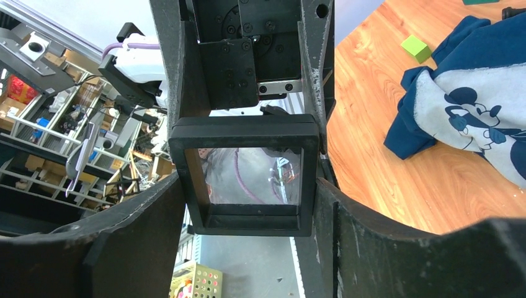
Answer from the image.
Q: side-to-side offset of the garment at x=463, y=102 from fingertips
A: 261 mm to the right
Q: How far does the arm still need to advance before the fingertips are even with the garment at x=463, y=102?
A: About 175 mm
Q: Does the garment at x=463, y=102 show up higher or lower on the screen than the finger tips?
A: Higher
